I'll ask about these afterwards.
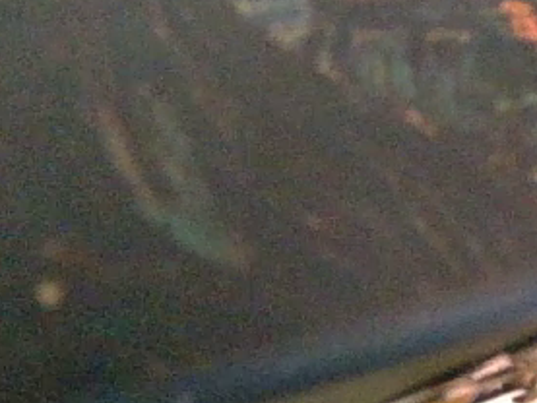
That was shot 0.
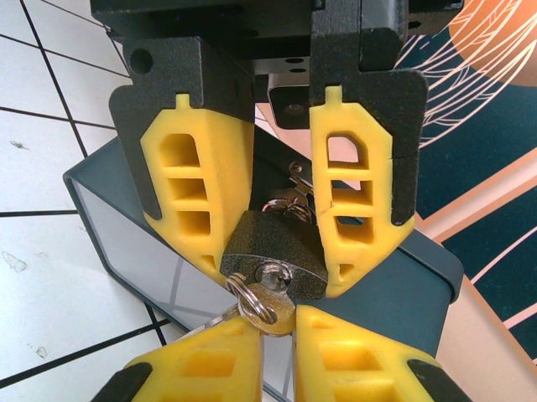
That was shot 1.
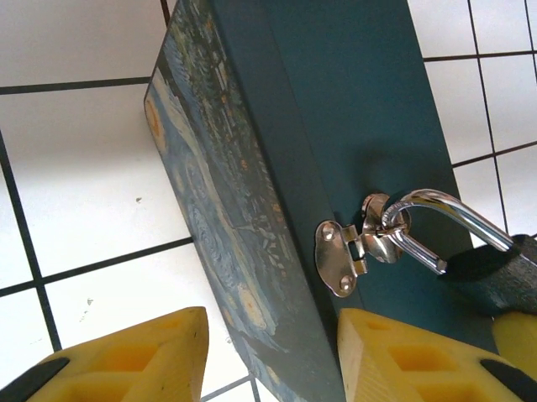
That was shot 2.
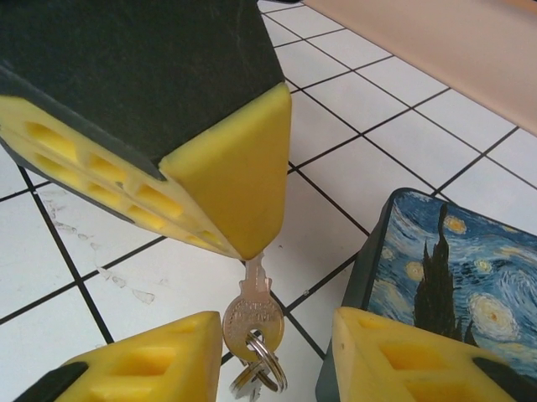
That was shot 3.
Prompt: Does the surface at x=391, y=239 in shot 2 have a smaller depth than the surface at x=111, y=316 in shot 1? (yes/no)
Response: Yes.

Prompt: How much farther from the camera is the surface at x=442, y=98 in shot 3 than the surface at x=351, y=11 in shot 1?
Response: 0.370 metres.

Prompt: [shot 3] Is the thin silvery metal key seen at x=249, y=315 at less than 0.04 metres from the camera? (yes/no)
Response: No.

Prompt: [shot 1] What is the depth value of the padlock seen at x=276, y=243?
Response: 0.101 metres.

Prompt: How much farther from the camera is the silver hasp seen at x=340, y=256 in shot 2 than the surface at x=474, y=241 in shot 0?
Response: 0.032 metres.

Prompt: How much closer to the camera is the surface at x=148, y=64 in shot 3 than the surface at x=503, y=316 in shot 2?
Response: 0.037 metres.

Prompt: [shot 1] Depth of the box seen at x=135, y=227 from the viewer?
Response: 0.134 metres.

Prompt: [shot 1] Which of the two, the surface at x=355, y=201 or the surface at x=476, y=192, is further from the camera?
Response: The surface at x=476, y=192.

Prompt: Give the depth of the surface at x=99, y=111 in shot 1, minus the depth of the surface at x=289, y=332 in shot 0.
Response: 0.276 metres.

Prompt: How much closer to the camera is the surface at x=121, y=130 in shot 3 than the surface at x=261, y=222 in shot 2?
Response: 0.051 metres.

